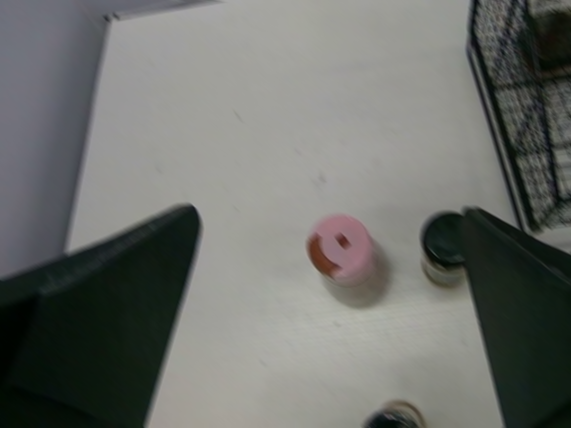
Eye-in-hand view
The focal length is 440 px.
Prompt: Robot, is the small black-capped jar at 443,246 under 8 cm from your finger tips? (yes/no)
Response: No

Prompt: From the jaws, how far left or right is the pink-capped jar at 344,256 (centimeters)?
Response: 0.5 cm right

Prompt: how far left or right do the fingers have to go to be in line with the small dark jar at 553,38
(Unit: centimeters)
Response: 19.8 cm right

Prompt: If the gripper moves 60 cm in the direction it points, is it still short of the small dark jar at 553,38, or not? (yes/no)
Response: No

